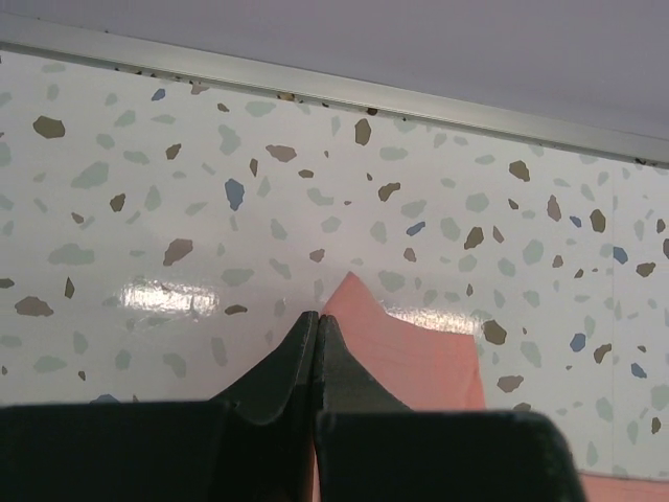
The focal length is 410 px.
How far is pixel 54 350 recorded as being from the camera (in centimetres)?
24.4

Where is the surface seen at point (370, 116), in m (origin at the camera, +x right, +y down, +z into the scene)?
(0.022, -0.102, 0.300)

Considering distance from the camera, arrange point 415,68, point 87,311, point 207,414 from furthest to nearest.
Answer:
point 415,68 > point 87,311 > point 207,414

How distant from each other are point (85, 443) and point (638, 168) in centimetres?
41.8

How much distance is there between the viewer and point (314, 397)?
0.078 metres

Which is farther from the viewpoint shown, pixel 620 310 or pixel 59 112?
pixel 620 310

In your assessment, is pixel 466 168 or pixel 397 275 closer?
pixel 397 275

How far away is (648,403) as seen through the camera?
0.312 meters

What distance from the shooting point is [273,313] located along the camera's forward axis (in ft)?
0.885

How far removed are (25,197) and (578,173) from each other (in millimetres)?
398

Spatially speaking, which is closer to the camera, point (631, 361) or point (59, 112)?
point (59, 112)

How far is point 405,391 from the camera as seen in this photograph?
0.277 meters

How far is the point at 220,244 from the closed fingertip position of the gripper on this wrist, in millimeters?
145

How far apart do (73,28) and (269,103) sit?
0.439 feet

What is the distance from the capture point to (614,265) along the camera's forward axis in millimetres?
322

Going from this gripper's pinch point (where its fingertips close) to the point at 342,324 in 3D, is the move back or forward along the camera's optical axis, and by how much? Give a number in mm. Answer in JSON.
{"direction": "forward", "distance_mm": 128}

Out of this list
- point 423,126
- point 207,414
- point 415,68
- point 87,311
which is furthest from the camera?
point 423,126

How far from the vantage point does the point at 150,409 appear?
0.033 meters

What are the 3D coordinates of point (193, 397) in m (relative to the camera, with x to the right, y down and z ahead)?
(-0.093, 0.090, 0.255)

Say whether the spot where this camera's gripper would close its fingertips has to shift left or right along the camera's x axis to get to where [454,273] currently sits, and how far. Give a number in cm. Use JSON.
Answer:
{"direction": "right", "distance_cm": 9.0}

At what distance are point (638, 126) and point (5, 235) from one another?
0.469 metres

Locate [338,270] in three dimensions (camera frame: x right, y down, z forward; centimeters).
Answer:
(-0.2, 1.1, 28.2)

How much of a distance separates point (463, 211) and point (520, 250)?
0.175 feet

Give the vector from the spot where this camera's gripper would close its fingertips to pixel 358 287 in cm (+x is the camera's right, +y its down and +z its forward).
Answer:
(2.0, -0.2, 13.4)

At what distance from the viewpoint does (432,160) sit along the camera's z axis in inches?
12.01

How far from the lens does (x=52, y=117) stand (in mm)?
261

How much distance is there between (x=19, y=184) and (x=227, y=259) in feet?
0.448
